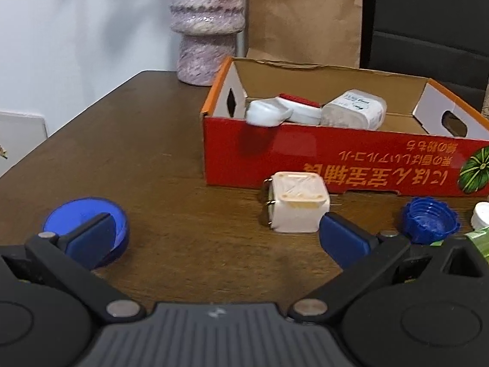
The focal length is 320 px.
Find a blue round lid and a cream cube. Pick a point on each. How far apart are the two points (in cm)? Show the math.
Blue round lid: pixel (80, 209), depth ≈ 23.1 cm
Cream cube: pixel (299, 202), depth ≈ 22.5 cm
Offset in the image plane ≈ 16.8 cm
Depth offset = 23.1 - 22.5 = 0.6 cm
Distance = sqrt(offset in the image plane^2 + depth offset^2) = sqrt(16.8^2 + 0.6^2) = 16.8 cm
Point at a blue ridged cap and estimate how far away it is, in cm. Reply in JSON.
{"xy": [430, 219], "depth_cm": 22.3}
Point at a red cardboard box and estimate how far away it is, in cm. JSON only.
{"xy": [348, 155], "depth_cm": 25.8}
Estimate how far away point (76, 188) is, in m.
0.285
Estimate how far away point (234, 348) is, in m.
0.048
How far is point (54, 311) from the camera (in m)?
0.052
